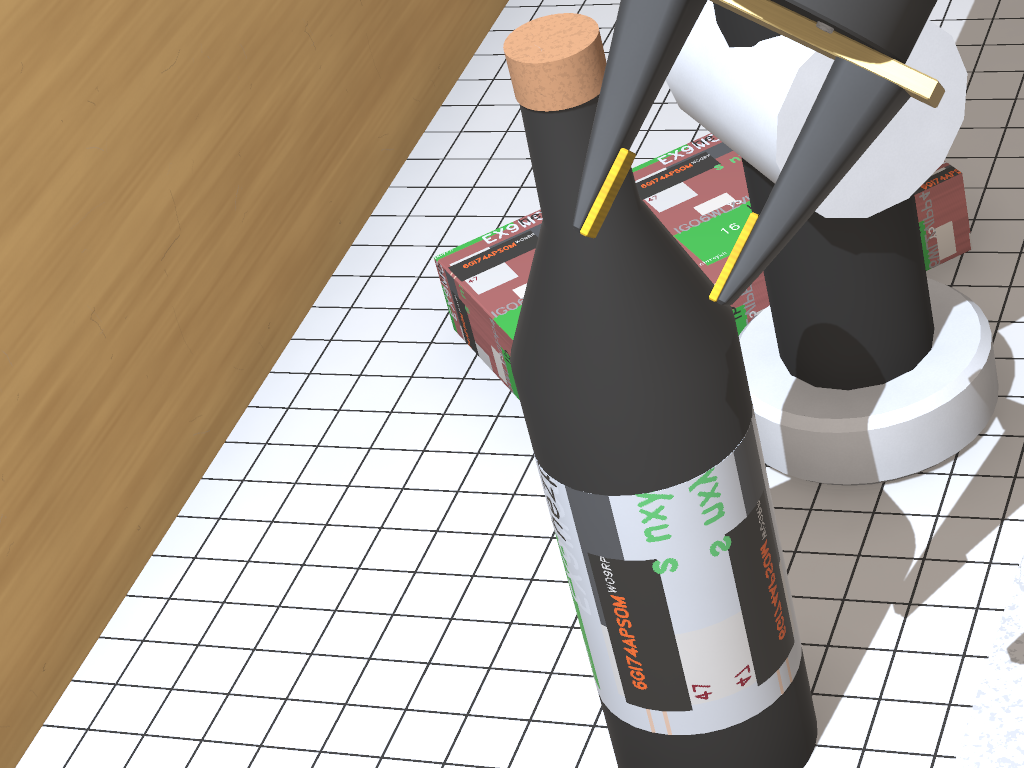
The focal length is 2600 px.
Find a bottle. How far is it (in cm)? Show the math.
Pixel: (649, 455)
Edge pixels: (526, 422), (746, 377)
Size in pixels = sqrt((746 - 526)^2 + (422 - 377)^2) = 225 px
Real size: about 7.4 cm
Distance from the camera = focal length * real size / size in pixels = 2600 * 7.4 / 225 = 85.5 cm
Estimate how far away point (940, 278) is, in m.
1.17
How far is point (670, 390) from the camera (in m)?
0.83
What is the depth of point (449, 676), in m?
1.03
